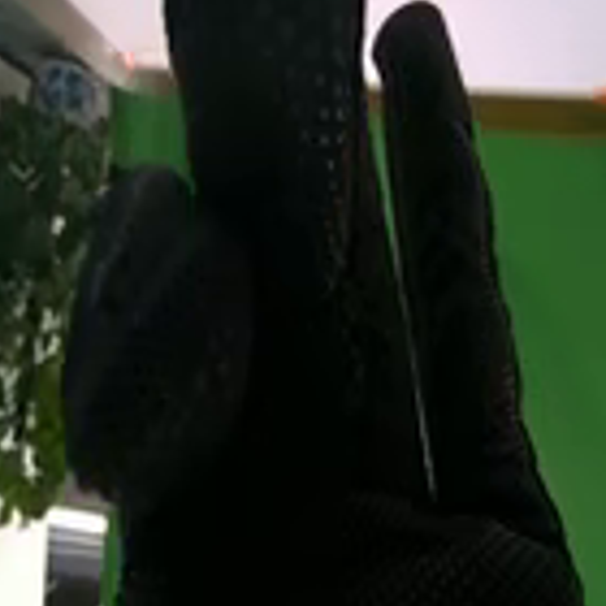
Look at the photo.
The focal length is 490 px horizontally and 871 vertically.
Give me the direct distance from point <482, 80> to point <28, 88>. Give it in feet. Just the number.
10.1

Give me the direct distance from point <45, 352> to point <123, 32>. Give it in feet. Just the number.
9.1

Give me the direct distance from point <62, 84> to point <45, 235>. Give it in feet. Just the number.
1.6

How far does the camera sit from point <123, 32>? Give it in feet. Just the number.
0.9

Depth check: which is nearer the camera, point <45, 235> or point <482, 80>?
point <482, 80>

Estimate depth: point <45, 352>. Give it in feet. Just the number.
9.0

